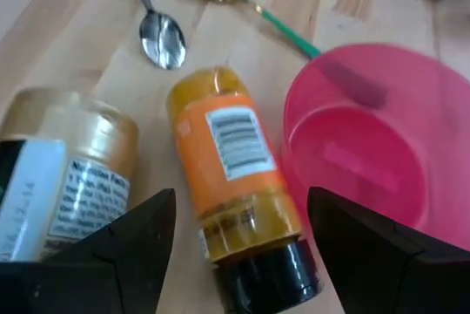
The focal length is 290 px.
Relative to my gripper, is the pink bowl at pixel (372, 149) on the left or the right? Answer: right
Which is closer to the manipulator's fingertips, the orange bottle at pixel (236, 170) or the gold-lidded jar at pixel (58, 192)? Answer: orange bottle
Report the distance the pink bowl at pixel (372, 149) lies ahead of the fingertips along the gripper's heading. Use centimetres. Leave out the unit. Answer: 7.6
